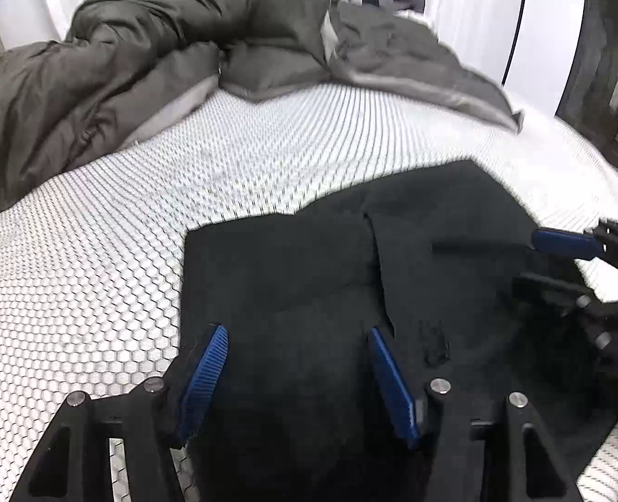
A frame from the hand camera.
Q: Let me know whether the spot at pixel (267, 481) is farther from the camera than 51 millimeters.
A: yes
Q: how far between the spot at pixel (94, 313) and the white mattress seen at (98, 266)
A: I'd say 53 millimeters.
